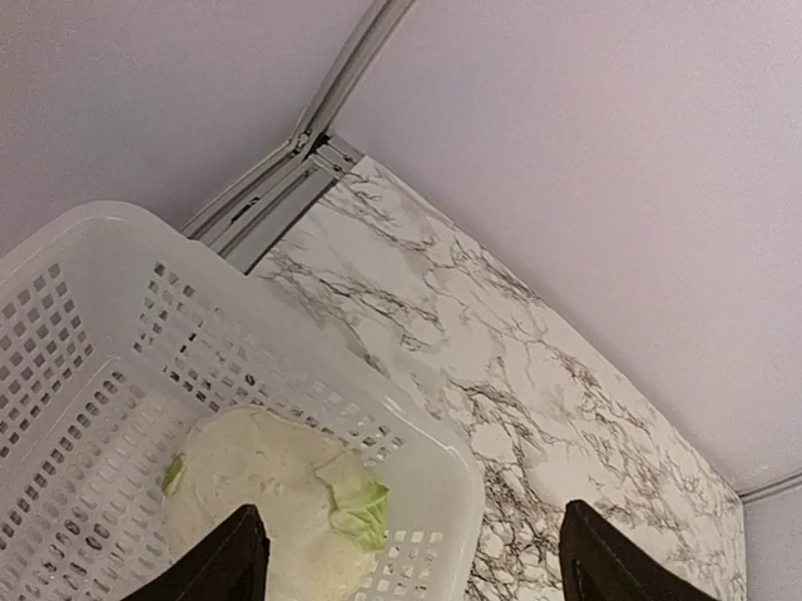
Tell me the sideways offset of the basket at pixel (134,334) relative to the end effector.
The lateral move that lines the hand up with the basket is 0.168m left.

How far forward along the gripper's pointing direction does the basket sit relative to the gripper's fingertips?
Counting only the direction the gripper points, the basket is ahead of the jaw tips by 0.131m.

